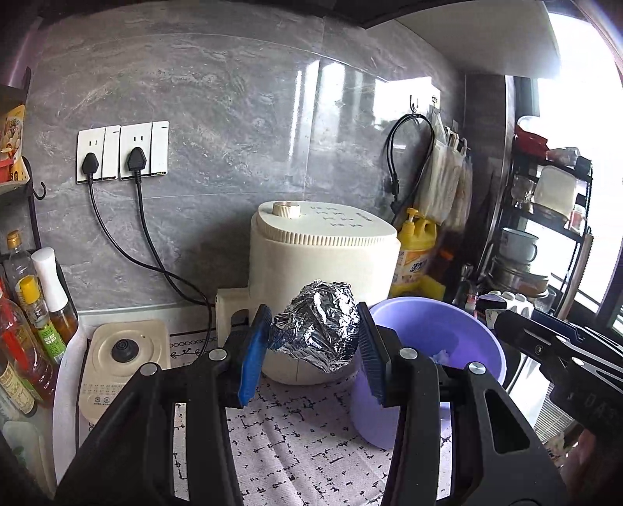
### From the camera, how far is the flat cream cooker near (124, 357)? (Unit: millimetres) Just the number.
277

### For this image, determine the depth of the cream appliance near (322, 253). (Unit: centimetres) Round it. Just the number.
25

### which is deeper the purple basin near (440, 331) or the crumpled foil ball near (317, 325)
purple basin

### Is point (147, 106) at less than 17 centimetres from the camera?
No

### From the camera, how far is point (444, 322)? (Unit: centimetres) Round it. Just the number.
31

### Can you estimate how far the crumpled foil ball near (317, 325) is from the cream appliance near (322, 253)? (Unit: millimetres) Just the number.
159

